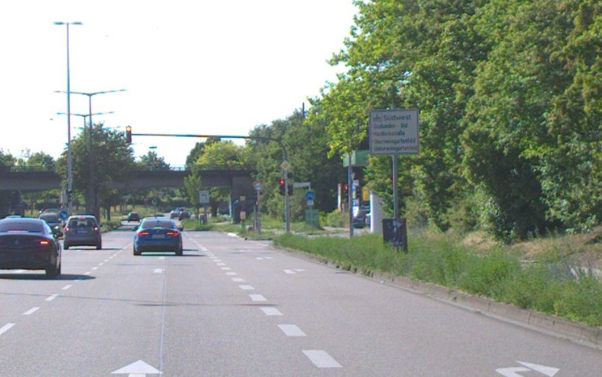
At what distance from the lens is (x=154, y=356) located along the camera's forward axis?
79.4 feet

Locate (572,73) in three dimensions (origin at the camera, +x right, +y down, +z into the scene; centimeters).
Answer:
(637, -267, 5371)

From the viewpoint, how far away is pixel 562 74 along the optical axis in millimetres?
54022

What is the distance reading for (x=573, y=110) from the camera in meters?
54.8

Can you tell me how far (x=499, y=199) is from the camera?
67.3 m

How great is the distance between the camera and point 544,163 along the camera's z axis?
6368 cm

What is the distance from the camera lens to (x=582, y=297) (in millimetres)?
31372

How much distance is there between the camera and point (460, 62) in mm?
69615

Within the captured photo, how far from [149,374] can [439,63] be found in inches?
1931

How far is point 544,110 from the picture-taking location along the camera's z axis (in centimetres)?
5670

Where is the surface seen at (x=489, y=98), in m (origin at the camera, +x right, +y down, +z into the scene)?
(5.42, -2.58, 65.68)

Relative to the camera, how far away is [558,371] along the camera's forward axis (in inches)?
874

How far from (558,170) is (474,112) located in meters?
6.51

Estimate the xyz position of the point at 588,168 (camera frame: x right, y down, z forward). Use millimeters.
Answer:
(7045, -476, 56033)
